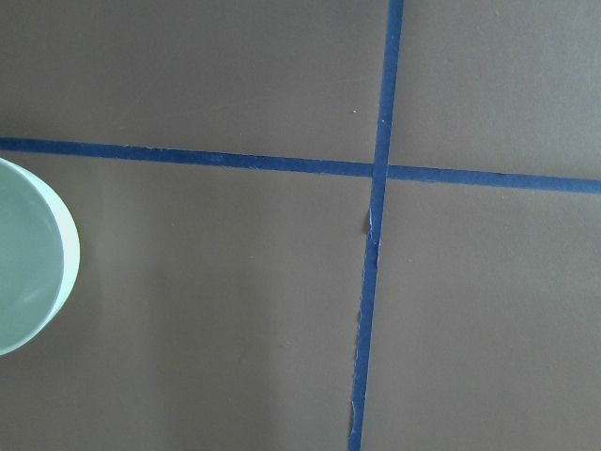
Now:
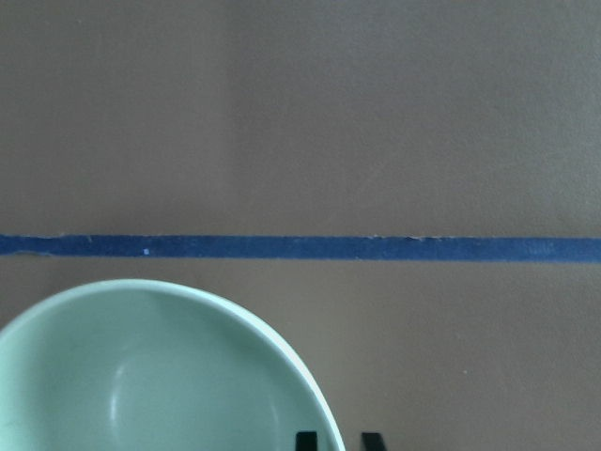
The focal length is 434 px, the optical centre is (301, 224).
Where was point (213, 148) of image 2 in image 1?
[35, 87]
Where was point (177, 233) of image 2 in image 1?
[13, 136]
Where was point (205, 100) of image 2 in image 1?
[31, 57]
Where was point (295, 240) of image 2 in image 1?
[81, 144]
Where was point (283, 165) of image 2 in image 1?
[75, 100]
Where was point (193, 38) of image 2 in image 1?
[25, 18]
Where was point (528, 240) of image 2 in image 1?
[209, 153]
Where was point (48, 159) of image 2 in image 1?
out of view
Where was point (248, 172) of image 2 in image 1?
[55, 102]
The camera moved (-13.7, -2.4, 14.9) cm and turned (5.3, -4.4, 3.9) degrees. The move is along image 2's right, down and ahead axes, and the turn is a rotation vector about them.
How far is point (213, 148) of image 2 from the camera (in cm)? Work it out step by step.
Same point in image 1: (35, 87)
Lens distortion: small
Corrected for the turn = (35, 87) rotated by (-5.3, 4.4, -3.9) degrees = (77, 151)
Parallax in x = 77 - 213 = -136 px
Pixels from centre = 77 - 301 = -224 px
Depth = (focal length * move right - pixels from centre * move ahead) / parallax = (434 * (-13.7) - (-224) * 14.9) / (-136) = (-5945.8 - (-3337.6)) / (-136) = -2608.2 / (-136) = 19.2 cm
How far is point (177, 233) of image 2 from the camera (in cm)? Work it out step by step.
Same point in image 1: (13, 136)
Lens distortion: small
Corrected for the turn = (13, 136) rotated by (-5.3, 4.4, -3.9) degrees = (58, 198)
Parallax in x = 58 - 177 = -119 px
Pixels from centre = 58 - 301 = -243 px
Depth = (focal length * move right - pixels from centre * move ahead) / parallax = (434 * (-13.7) - (-243) * 14.9) / (-119) = (-5945.8 - (-3620.7)) / (-119) = -2325.1 / (-119) = 19.5 cm
